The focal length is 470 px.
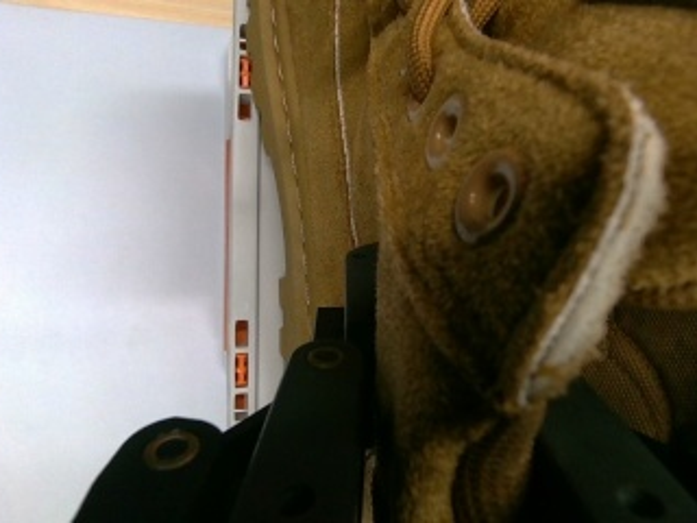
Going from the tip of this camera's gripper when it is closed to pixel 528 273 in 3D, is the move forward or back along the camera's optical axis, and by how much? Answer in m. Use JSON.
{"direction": "back", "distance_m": 0.061}

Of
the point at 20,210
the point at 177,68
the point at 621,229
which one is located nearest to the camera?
the point at 621,229

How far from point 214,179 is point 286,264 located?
19.6 cm

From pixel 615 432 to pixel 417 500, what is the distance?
2.8 centimetres

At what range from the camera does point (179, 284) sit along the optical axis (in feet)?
1.084

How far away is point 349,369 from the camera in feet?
0.250

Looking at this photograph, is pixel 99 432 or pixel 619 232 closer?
pixel 619 232

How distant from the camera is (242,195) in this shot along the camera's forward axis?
0.173 meters

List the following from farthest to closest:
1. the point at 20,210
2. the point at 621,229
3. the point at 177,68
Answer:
the point at 177,68
the point at 20,210
the point at 621,229

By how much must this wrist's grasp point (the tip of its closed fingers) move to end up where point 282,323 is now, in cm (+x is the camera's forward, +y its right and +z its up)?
(5.7, -3.6, -1.5)

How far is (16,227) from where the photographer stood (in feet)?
1.005

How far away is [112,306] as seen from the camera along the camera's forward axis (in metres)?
0.319

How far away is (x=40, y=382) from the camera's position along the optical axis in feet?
1.008

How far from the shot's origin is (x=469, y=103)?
64mm

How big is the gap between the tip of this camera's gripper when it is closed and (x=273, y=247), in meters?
0.071

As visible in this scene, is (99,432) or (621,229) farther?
(99,432)

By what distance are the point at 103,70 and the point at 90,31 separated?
2.7 cm

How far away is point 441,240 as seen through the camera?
2.43 inches

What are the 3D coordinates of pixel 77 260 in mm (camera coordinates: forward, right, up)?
(314, -178, 1)

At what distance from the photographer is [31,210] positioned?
309 mm

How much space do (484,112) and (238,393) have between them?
14.1 centimetres

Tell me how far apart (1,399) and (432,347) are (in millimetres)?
341

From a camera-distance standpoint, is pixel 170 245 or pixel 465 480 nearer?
pixel 465 480

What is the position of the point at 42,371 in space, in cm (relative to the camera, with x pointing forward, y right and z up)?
(30.8, -19.7, -7.1)

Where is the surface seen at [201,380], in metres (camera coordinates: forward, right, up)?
(0.333, -0.103, -0.083)

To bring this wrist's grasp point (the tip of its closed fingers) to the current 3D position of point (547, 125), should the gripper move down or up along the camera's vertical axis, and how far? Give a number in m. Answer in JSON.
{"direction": "up", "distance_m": 0.023}
